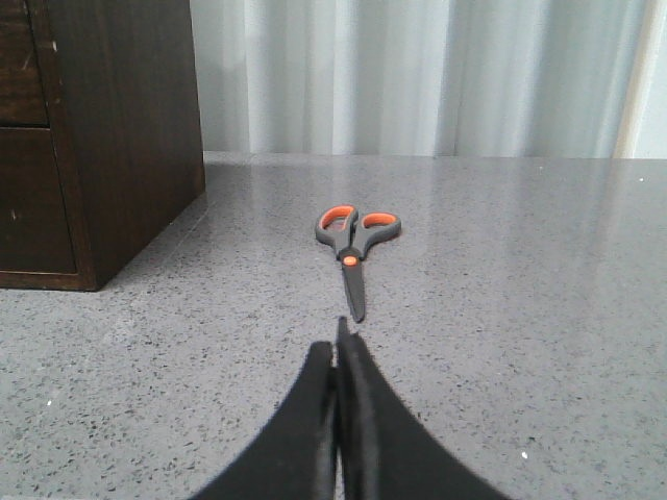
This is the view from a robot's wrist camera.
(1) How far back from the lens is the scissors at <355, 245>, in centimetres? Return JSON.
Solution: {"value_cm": 42.7}
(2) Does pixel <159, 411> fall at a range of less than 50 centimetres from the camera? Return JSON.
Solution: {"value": true}
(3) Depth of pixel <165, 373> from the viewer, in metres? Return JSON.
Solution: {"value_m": 0.275}
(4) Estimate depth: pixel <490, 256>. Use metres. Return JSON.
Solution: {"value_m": 0.427}
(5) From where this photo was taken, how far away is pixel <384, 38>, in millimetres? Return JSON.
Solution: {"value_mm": 712}
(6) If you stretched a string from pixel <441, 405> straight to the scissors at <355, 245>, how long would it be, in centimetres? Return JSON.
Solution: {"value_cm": 19.2}
